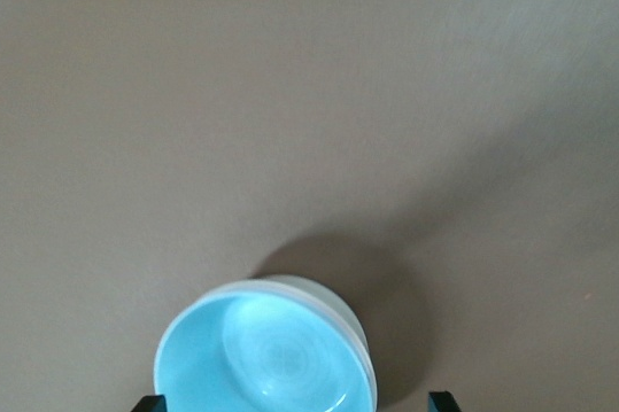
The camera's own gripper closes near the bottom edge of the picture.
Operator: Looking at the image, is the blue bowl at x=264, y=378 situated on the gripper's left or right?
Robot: left
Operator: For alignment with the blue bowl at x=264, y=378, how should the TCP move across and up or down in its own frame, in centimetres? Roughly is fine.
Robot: 3 left, 4 down
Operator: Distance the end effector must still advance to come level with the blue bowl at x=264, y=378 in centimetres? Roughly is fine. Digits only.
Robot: 10
